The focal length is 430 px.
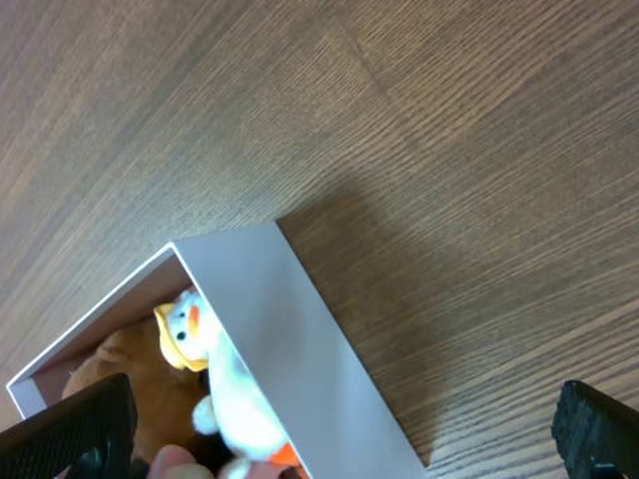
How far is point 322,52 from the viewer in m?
0.26

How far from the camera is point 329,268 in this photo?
0.918ft

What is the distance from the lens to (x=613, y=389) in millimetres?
214

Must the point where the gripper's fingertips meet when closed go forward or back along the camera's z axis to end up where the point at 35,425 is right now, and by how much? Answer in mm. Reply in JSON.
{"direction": "back", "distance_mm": 24}

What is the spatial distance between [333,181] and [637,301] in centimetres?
17.7

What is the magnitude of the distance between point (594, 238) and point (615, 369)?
7.0 cm

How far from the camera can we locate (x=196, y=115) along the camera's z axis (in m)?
0.31

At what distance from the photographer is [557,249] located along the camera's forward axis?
0.22 metres

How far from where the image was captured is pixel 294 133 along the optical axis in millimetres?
276

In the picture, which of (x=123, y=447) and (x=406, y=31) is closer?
(x=123, y=447)

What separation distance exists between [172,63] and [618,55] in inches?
10.83

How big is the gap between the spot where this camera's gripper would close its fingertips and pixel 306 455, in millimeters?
137

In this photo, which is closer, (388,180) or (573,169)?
(573,169)

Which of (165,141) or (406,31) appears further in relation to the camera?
(165,141)

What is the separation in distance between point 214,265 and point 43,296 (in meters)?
0.28

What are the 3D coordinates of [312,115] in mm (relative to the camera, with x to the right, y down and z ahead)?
(-4, -77, 269)

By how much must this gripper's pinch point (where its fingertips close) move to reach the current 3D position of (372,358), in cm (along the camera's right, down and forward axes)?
(2.7, 4.2, 18.1)

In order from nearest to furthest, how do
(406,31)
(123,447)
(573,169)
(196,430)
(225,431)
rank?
(123,447) → (573,169) → (406,31) → (225,431) → (196,430)

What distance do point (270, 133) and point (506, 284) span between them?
6.78 inches

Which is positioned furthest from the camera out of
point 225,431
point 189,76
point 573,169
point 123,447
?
point 189,76

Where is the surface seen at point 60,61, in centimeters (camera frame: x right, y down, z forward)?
(-20.8, -14.4, 36.3)

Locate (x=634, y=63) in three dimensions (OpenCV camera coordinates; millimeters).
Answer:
(148, -83, 190)

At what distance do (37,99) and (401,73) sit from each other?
0.32 metres

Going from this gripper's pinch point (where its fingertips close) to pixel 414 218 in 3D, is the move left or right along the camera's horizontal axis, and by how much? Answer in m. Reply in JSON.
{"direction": "right", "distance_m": 0.049}

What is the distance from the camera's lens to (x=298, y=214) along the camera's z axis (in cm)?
28.4

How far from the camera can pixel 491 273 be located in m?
0.23

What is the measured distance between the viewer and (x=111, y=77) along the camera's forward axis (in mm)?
340
